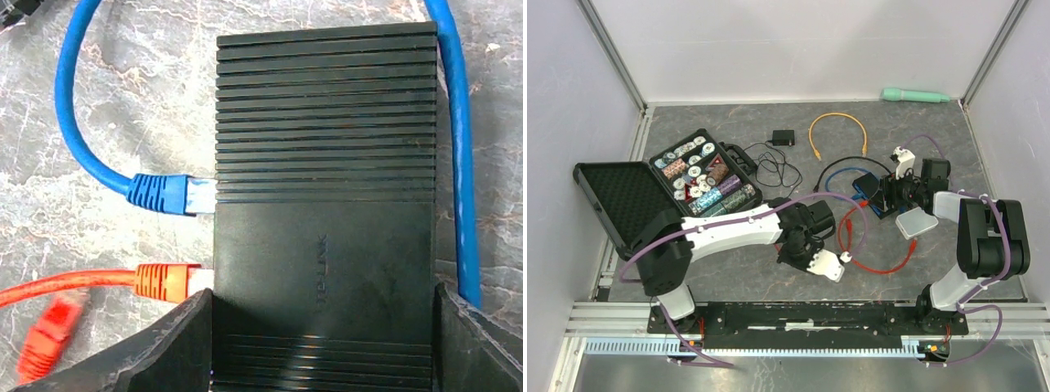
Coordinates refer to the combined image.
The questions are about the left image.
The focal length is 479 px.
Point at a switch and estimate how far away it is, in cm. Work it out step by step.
Pixel: (323, 145)
Edges: (214, 264), (433, 266)
Span in the image = √((433 - 214)² + (266 - 264)²) = 219 px
Real span ≈ 6.3 cm
Distance = focal length × real span / span in the image = 479 × 6.3 / 219 = 13.8 cm
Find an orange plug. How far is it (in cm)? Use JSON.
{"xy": [165, 280], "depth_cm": 15.7}
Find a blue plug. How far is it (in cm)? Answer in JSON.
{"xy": [164, 192], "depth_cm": 15.6}
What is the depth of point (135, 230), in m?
0.192
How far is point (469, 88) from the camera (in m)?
0.154
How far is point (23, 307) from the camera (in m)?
0.209
